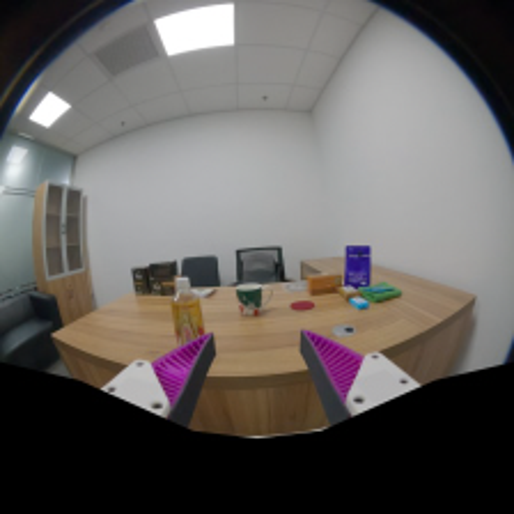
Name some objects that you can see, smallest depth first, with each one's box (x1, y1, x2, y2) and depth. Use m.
yellow drink bottle: [172, 278, 204, 346], 0.376 m
green mug: [236, 282, 273, 317], 0.632 m
purple box: [344, 246, 372, 289], 0.806 m
orange-brown box: [307, 275, 342, 296], 0.810 m
black box: [149, 262, 177, 296], 0.902 m
black box: [131, 266, 149, 294], 0.905 m
black office chair: [236, 246, 287, 282], 1.689 m
black office chair: [181, 255, 220, 287], 1.895 m

